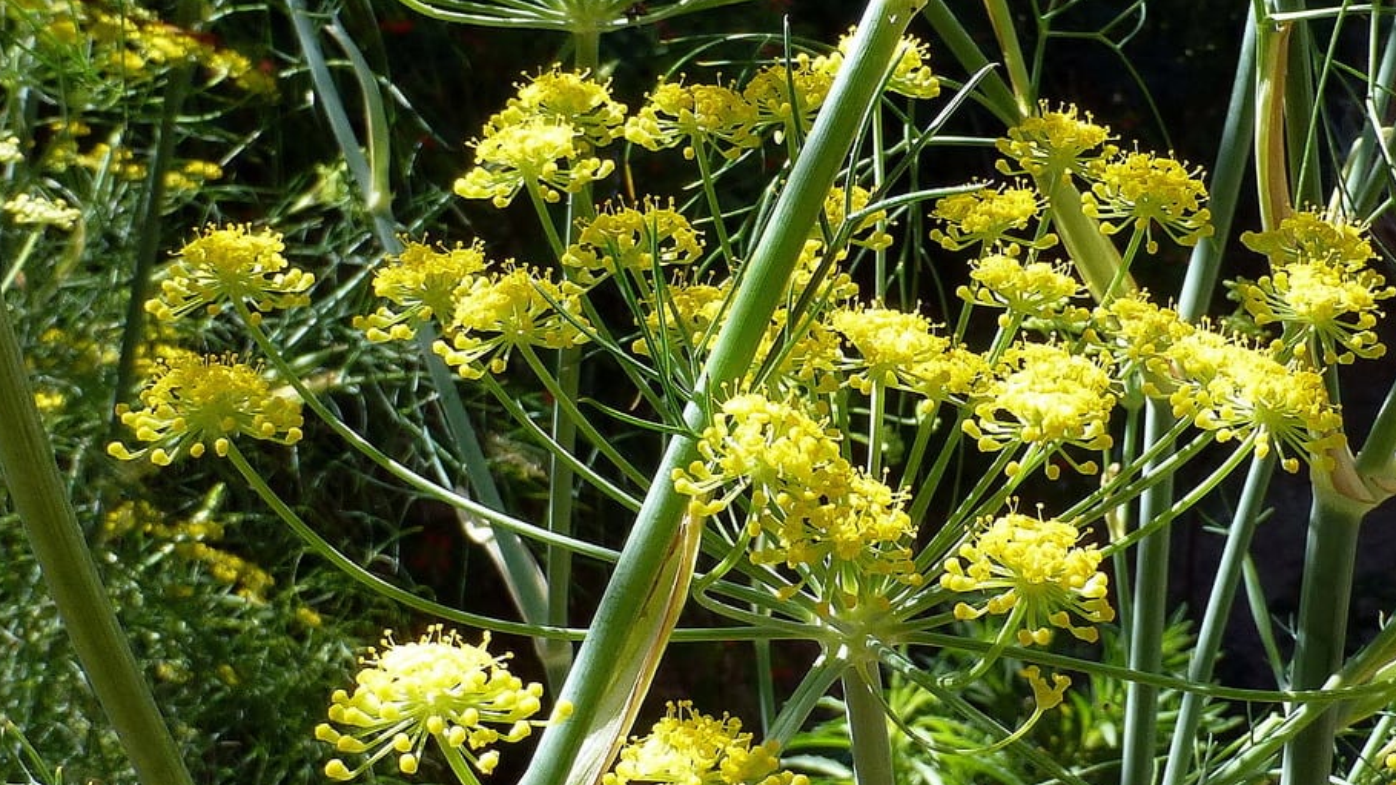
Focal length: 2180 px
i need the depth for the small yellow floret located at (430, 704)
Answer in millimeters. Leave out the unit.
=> 132
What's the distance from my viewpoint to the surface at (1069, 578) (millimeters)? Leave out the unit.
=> 136
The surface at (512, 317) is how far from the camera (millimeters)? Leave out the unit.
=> 151
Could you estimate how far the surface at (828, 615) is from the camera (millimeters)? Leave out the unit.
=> 141
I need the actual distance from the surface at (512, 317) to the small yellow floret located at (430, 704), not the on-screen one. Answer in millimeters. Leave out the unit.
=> 31
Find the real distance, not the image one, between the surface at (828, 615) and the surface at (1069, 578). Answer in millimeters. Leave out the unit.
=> 16
